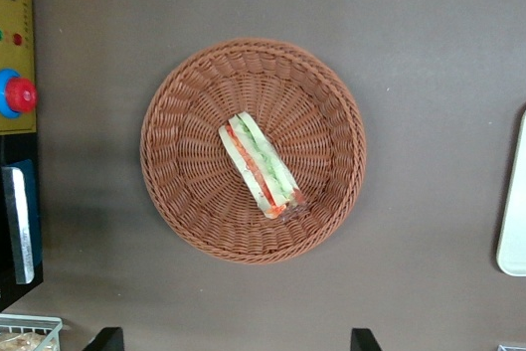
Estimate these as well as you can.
Query: Which thirds line would the basket located at <178, 196> have to cross the centre of the frame to reach: left or right?
(A) right
(B) left
Result: A
Query: Starting at the middle of the photo, does the path to the basket located at <178, 196> head away from or towards the right border?
(A) away from
(B) towards
Result: A
